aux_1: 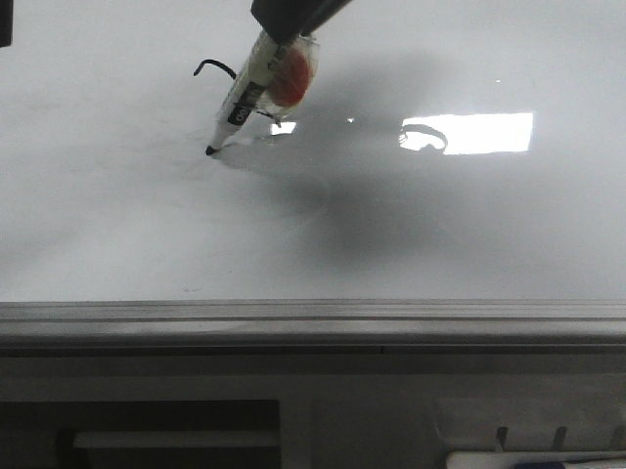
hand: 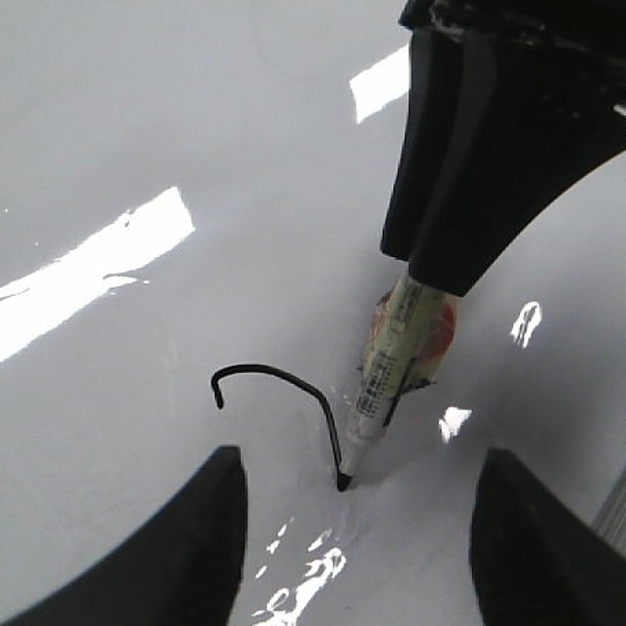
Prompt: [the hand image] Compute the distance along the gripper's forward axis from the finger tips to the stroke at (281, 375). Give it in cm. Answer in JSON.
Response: {"value_cm": 12.5}

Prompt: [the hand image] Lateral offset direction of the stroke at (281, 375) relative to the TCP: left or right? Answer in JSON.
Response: {"value": "left"}

